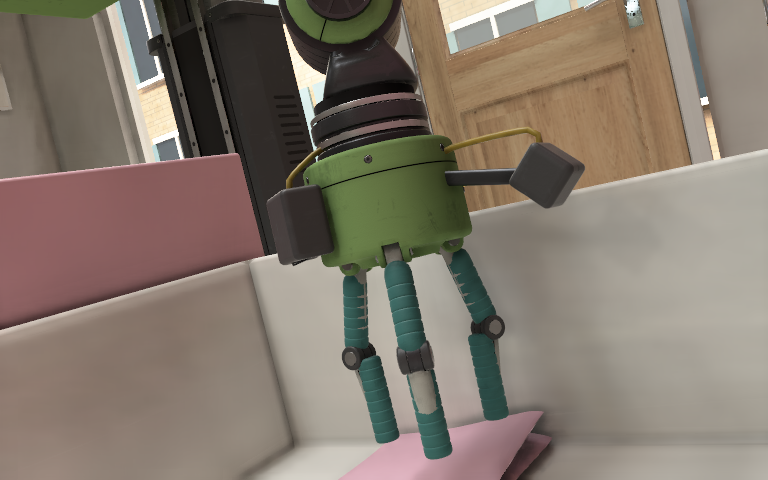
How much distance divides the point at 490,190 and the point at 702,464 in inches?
81.80

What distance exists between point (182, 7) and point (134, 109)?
113.69 inches

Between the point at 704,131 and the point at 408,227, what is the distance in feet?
6.240

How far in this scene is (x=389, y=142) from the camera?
361 millimetres

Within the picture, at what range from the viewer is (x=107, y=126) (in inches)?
141.22

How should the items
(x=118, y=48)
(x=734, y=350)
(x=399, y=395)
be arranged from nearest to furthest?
(x=734, y=350) → (x=399, y=395) → (x=118, y=48)

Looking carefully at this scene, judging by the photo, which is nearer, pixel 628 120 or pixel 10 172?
pixel 628 120

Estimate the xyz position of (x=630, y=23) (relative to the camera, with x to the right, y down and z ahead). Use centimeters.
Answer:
(70.0, -61.5, 209.0)

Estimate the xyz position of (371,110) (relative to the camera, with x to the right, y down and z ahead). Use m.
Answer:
(-0.006, -0.065, 0.370)

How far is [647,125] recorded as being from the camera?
211.8 centimetres

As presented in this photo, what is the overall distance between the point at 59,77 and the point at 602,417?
12.627 feet

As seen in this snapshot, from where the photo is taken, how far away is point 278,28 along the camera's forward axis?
2.873 ft

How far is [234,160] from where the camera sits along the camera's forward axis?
59.2 cm

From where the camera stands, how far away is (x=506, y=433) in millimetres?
431

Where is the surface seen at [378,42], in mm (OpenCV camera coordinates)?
(-3, -101, 377)

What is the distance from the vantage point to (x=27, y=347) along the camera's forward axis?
0.419 meters

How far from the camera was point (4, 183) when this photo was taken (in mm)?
435

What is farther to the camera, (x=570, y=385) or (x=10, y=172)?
(x=10, y=172)

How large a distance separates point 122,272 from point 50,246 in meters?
0.052

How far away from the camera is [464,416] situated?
0.487 m

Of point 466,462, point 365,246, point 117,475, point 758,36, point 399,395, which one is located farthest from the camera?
point 758,36

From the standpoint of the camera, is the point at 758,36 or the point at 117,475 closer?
the point at 117,475

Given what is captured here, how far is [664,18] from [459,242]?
188.6 centimetres
